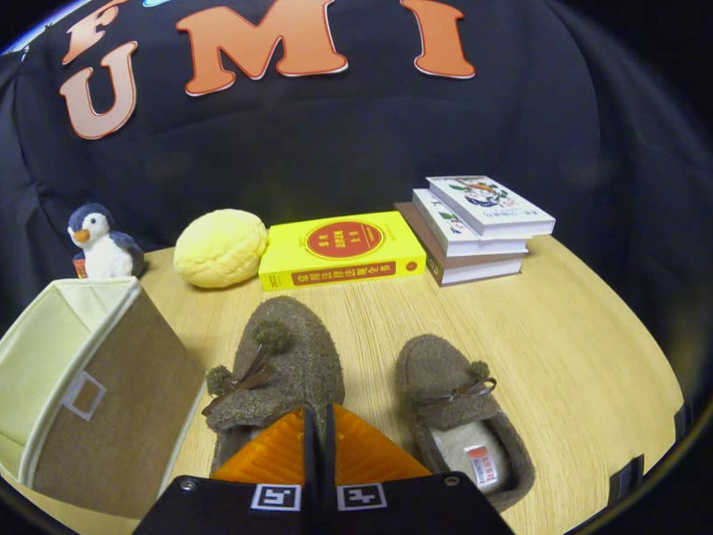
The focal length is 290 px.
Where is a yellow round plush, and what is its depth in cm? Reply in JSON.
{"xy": [223, 241], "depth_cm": 44.0}
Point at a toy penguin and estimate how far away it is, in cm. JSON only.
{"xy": [115, 255], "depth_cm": 49.5}
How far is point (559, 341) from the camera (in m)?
0.29
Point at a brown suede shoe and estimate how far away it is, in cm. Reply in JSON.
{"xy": [470, 443], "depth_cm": 17.2}
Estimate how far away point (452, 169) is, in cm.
63.2
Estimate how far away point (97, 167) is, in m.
0.60
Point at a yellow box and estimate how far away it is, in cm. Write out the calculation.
Pixel: (362, 246)
Edges: (261, 258), (417, 241)
Span in pixels = √((417 − 261)² + (258 − 241)²) = 157 px
Physical span ≈ 26.6 cm
Depth = focal length × physical span / span in pixels = 290 × 26.6 / 157 = 49.1 cm
